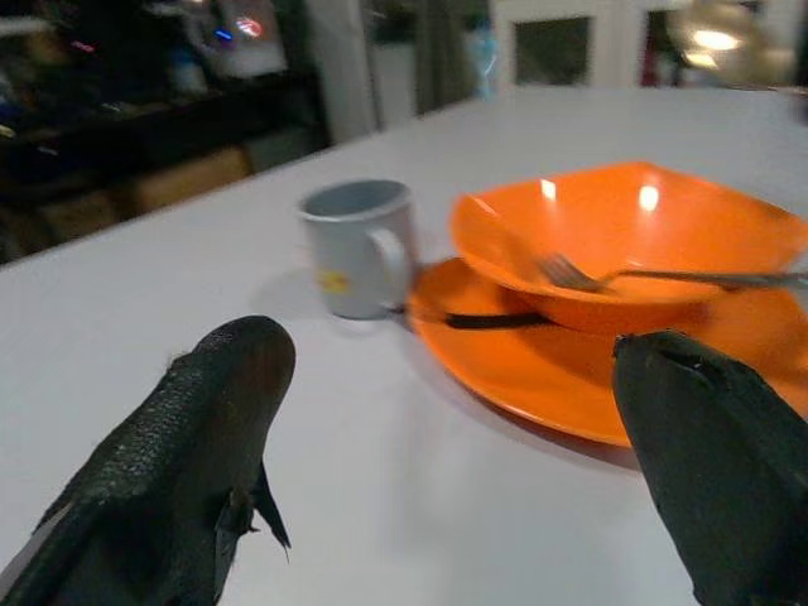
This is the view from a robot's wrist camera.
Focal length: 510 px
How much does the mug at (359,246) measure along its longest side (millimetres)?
About 105mm.
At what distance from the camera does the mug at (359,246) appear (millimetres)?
About 326mm.
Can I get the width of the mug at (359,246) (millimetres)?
About 73mm.
